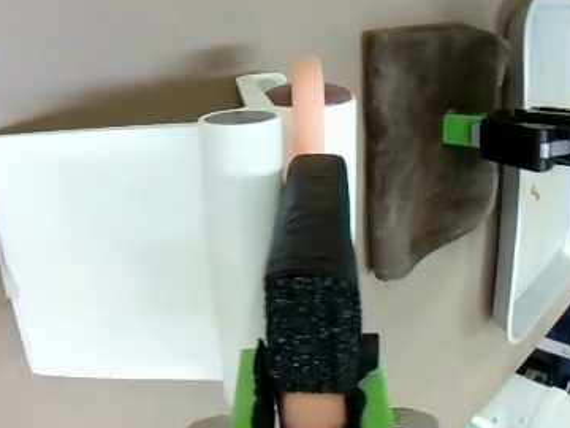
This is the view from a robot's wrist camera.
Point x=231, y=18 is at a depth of 262 mm.
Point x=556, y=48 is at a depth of 570 mm.
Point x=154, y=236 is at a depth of 196 mm.
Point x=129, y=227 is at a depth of 195 mm.
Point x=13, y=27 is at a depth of 190 mm.
